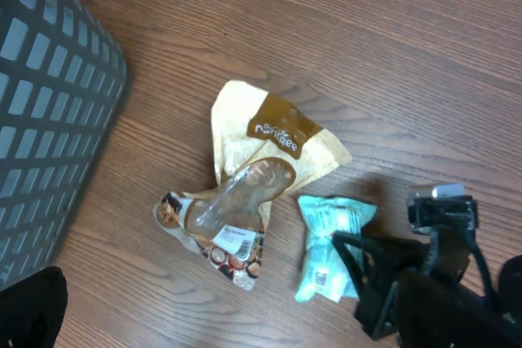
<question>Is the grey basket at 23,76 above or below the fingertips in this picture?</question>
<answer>above</answer>
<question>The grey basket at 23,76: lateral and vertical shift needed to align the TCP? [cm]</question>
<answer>left 15.3 cm, up 3.6 cm</answer>
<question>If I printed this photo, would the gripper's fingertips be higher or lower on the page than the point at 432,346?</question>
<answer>higher</answer>
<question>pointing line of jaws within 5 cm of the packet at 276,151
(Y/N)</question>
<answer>N</answer>
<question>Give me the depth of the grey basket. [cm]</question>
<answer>23.4 cm</answer>
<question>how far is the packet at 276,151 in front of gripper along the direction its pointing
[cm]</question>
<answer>23.3 cm</answer>
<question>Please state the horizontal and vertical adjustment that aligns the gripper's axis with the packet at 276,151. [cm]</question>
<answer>right 5.1 cm, down 4.9 cm</answer>
